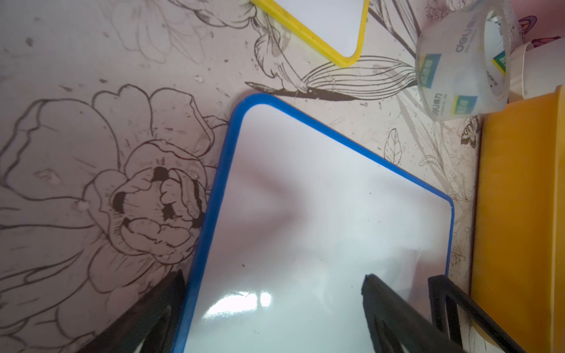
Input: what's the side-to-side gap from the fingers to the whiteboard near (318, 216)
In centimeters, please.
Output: Approximately 3.1cm right.
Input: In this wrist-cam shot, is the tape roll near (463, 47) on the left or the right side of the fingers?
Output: Hmm, right.
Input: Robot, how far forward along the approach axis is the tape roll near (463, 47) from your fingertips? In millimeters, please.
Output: Estimated 144mm.
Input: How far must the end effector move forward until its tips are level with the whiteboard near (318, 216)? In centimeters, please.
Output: I'd say 4.6cm.
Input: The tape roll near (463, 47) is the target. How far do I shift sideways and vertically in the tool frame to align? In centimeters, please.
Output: It's 17.2cm right and 10.2cm up.
